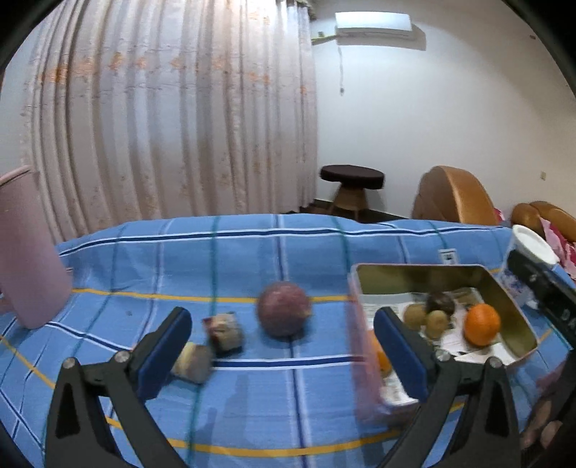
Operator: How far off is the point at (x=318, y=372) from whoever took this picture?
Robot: 16.1 centimeters.
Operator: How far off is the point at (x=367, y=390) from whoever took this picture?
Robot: 11.7 centimeters.
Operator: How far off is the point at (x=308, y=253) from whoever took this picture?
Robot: 25.0 centimeters.
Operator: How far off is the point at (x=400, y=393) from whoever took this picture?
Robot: 13.0 centimeters.
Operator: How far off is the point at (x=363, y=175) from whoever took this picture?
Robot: 174.2 centimeters.
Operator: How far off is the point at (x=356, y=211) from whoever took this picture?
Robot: 191.1 centimeters.
